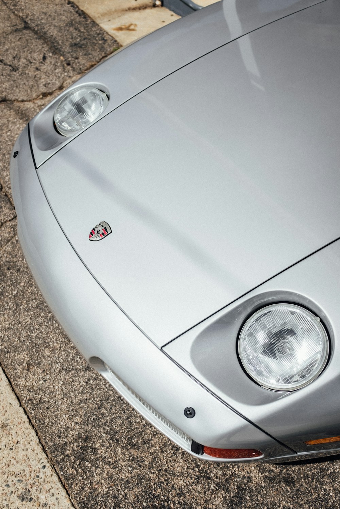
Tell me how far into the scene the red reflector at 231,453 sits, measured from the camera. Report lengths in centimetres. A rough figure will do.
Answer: Approximately 141 cm
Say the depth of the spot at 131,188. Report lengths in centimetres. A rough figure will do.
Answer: Approximately 158 cm
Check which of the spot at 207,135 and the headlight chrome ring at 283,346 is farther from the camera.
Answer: The spot at 207,135
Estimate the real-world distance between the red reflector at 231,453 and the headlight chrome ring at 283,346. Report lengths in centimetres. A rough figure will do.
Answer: Approximately 27 cm
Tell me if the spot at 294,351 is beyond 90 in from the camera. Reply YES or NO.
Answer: NO
